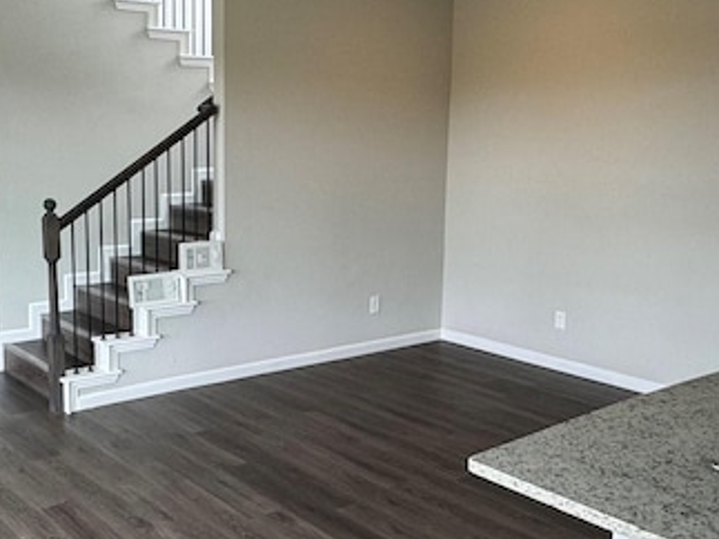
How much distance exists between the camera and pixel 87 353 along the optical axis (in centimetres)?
542

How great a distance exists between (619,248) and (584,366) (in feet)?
2.75

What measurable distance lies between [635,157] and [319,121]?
6.53 ft

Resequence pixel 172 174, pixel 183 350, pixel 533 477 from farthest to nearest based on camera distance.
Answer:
pixel 172 174 > pixel 183 350 > pixel 533 477

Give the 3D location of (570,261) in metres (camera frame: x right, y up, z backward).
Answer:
(1.37, 0.06, -5.94)

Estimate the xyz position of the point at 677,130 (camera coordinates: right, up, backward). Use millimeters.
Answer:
(1832, 815, -5308)

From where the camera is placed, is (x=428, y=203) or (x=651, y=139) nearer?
(x=651, y=139)

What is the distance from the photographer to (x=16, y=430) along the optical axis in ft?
15.1

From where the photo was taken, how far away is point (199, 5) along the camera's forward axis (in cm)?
669

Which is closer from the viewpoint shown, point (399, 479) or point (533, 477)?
point (533, 477)

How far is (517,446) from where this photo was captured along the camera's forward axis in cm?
202

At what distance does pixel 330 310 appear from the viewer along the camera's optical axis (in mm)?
6164

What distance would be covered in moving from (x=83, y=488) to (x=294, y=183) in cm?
259

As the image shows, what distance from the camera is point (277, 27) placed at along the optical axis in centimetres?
551

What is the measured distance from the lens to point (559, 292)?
19.8ft

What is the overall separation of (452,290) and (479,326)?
352mm

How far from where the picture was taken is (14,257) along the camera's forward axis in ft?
18.6

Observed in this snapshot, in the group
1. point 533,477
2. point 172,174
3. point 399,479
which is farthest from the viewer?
point 172,174

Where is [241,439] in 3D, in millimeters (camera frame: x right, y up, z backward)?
(-634, -904, -4614)

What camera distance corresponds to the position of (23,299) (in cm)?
580

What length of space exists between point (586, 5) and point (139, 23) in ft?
9.88

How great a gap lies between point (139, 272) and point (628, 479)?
442 cm

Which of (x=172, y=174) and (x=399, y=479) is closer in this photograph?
(x=399, y=479)
